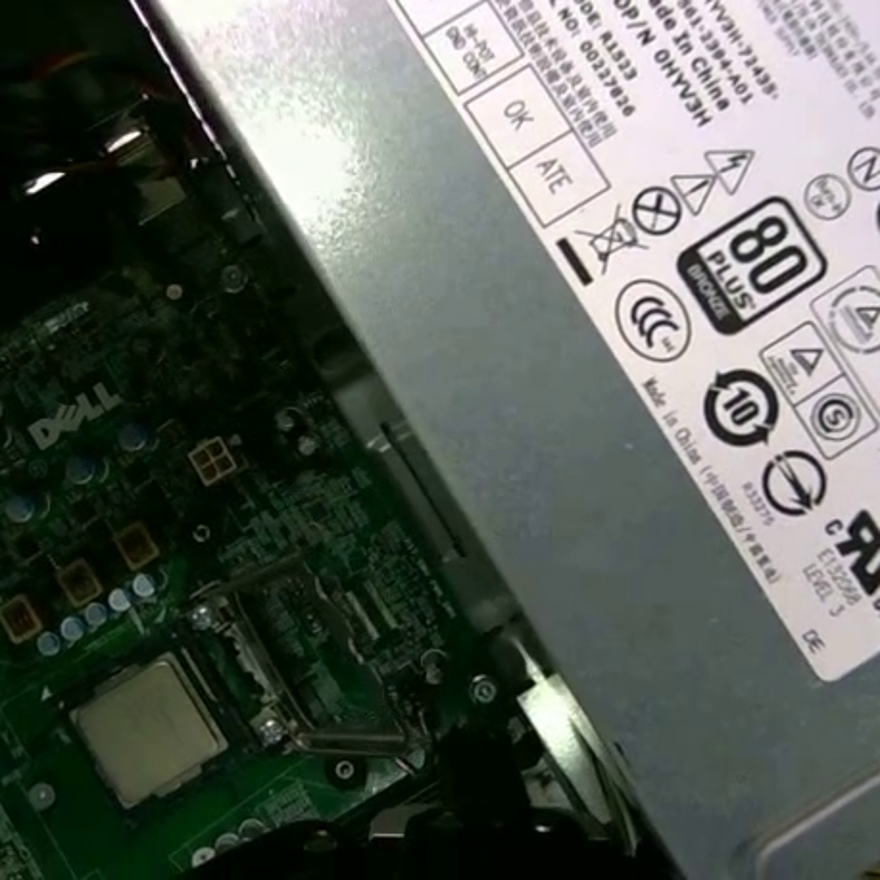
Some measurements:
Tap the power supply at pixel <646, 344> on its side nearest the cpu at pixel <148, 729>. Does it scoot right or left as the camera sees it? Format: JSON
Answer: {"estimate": "right"}
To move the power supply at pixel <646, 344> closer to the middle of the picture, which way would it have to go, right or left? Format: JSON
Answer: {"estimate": "left"}
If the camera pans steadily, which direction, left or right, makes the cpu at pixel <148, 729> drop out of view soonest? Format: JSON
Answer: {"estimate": "right"}
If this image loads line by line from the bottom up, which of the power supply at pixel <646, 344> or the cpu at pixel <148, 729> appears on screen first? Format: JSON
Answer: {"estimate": "the cpu"}
